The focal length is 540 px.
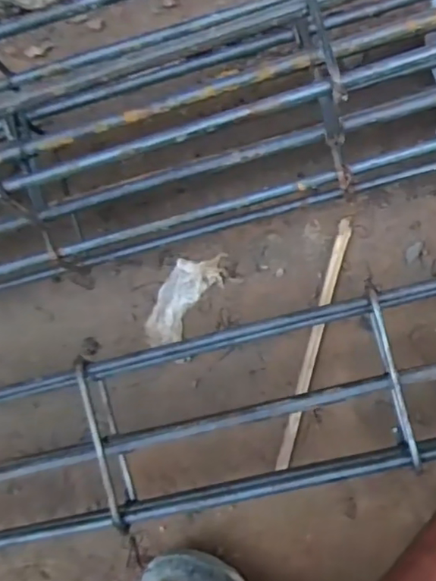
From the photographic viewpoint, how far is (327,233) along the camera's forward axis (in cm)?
56.0

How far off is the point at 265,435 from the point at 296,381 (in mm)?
65

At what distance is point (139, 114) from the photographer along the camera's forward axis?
1.444 feet

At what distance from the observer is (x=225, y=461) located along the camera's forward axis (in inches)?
22.07

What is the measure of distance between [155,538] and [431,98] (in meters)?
0.476

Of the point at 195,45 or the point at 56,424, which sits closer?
the point at 195,45

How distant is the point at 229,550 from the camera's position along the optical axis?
0.539 metres

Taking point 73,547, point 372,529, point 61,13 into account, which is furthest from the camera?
point 73,547

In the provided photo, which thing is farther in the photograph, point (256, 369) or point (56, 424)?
point (56, 424)

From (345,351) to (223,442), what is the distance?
160 millimetres

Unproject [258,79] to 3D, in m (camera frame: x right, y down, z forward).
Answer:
(0.033, -0.160, 0.421)

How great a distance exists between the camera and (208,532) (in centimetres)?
54.5

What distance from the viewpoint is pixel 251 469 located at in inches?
21.78

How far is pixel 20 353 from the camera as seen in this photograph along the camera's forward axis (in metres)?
0.642

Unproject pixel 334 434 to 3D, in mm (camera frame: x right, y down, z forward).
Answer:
(118, 145, 525)

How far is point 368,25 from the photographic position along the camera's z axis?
1.862 ft

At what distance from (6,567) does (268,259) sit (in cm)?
43.5

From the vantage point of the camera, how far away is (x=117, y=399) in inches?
23.23

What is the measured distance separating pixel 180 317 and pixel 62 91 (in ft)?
0.847

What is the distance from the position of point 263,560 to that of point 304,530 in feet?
0.179

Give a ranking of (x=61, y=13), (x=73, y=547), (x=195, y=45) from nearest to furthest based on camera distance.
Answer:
(x=195, y=45) → (x=61, y=13) → (x=73, y=547)

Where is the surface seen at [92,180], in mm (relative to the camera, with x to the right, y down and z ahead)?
(-134, -121, 634)

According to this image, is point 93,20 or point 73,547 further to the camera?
point 73,547
